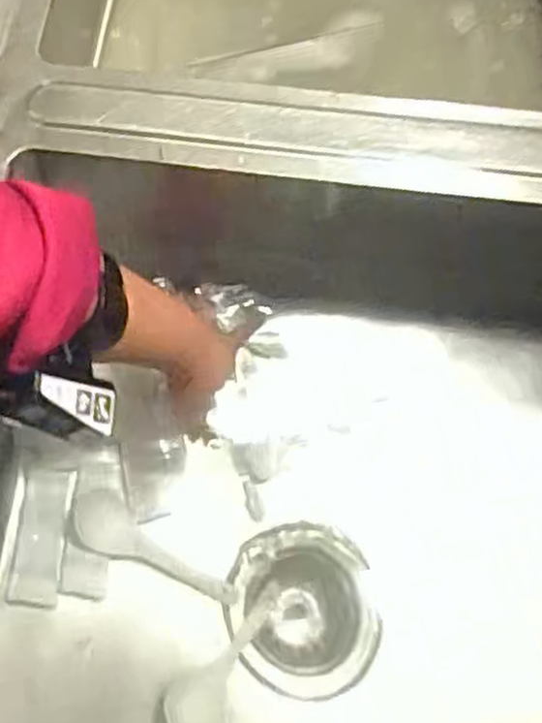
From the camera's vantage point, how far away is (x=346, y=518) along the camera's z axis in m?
0.682

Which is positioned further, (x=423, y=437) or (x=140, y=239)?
(x=423, y=437)

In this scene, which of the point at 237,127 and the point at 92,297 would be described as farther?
the point at 237,127

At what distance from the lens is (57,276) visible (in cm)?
35.0

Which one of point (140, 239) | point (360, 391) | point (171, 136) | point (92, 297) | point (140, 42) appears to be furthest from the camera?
point (140, 42)

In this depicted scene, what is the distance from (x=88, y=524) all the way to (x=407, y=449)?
0.272 meters

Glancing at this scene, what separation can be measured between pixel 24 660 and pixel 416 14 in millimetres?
750

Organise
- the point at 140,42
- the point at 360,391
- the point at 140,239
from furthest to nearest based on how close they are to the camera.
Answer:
the point at 140,42, the point at 360,391, the point at 140,239

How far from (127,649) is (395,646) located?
0.671 feet

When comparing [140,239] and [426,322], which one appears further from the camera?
[426,322]

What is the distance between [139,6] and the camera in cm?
83.8

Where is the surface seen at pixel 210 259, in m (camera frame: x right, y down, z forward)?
(-0.052, -0.088, 0.646)

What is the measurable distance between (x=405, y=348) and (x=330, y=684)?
0.867 feet

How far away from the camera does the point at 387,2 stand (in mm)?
857

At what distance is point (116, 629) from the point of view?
24.46 inches

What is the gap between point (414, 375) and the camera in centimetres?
70.4

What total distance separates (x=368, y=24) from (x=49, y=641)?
2.273ft

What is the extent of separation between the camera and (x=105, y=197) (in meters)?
0.554

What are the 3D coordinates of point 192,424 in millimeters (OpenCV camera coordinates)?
(-60, 42, 581)

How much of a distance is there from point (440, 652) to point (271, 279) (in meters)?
0.309

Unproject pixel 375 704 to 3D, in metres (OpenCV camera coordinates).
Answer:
(0.069, 0.241, 0.647)

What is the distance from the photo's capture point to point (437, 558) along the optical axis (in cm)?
68.6

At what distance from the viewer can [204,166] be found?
519 mm
